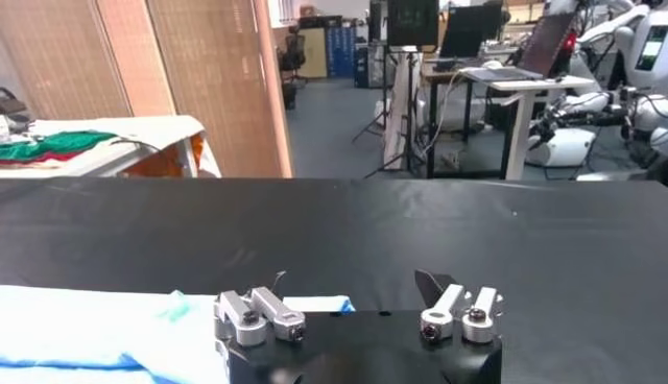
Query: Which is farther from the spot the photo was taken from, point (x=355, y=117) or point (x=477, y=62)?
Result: point (x=355, y=117)
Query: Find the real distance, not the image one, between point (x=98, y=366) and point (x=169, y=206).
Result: 327 mm
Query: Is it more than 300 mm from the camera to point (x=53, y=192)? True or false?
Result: true
